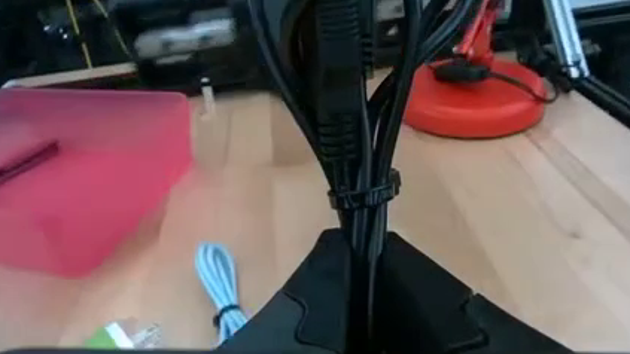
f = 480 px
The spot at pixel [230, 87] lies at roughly 25in from the camera.
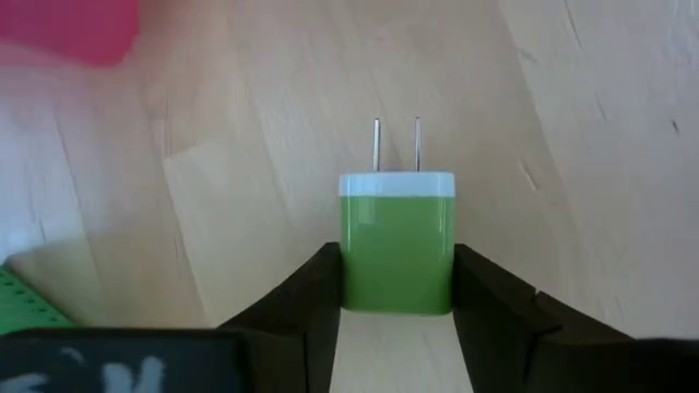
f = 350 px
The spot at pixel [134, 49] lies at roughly 6in from the camera.
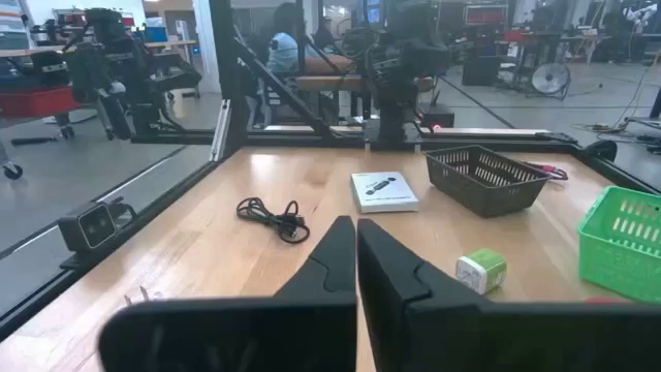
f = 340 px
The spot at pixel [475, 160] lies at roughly 23in from the camera.
